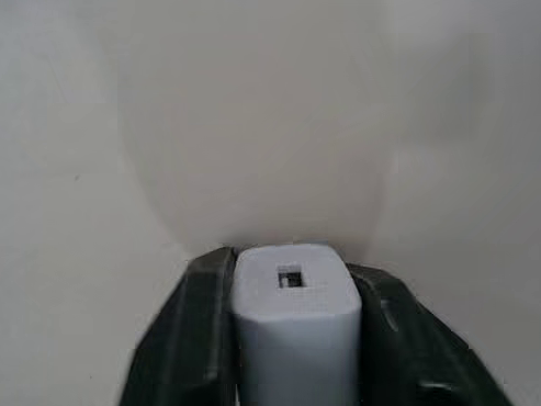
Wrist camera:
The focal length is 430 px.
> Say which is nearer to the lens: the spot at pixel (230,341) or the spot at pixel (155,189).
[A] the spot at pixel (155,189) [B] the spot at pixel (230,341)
B
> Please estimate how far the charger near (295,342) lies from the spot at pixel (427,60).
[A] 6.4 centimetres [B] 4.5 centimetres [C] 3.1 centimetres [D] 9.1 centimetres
A
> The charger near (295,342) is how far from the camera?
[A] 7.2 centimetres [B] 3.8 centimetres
A
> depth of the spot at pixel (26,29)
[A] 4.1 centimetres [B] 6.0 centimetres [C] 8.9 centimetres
C
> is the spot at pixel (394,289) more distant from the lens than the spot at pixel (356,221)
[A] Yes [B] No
B
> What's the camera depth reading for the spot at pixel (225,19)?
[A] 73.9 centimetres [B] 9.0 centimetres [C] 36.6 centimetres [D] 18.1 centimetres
B
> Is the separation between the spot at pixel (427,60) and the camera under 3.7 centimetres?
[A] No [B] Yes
A
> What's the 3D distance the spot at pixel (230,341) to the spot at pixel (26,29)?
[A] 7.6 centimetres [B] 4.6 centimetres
A
